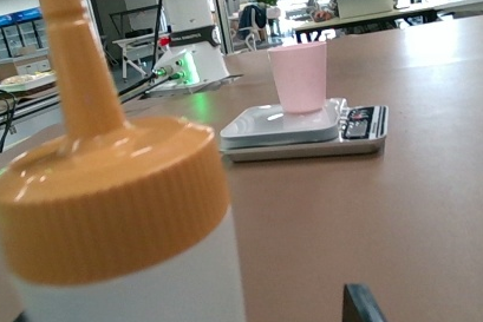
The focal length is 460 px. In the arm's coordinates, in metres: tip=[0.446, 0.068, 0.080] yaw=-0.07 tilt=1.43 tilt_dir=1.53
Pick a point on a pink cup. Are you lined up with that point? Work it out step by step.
Pink cup: pixel (299, 65)
Spot straight below the gripper: below the picture
Offset right in the picture ≈ 0.088 m
Offset up in the picture ≈ 0.415 m
Picture right, in the arm's axes = (cos(yaw), sin(yaw)) = (cos(-0.07), sin(-0.07)) = (0.998, -0.070)
Picture up, in the arm's axes = (-sin(yaw), cos(yaw)) = (0.070, 0.998)
Move = offset right · picture right + offset up · picture up = 0.088 · (0.998, -0.070) + 0.415 · (0.070, 0.998) = (0.117, 0.408) m
Goal = tip + move = (0.446, 0.068) + (0.117, 0.408) = (0.563, 0.476) m
Distance to move = √(0.117² + 0.408²) = 0.424 m
Lined up (within 0.02 m)? 0.424 ≥ 0.02, so no
